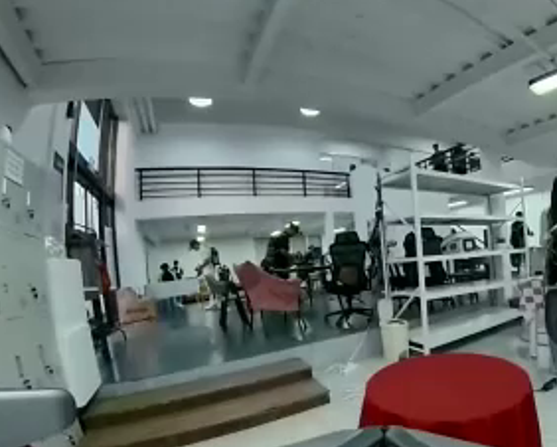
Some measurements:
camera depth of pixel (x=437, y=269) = 128.5 inches.
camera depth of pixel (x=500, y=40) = 76.7 inches.
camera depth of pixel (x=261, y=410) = 70.3 inches.
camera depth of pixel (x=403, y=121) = 129.2 inches.
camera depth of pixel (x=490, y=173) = 138.5 inches.
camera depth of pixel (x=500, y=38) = 75.8 inches.
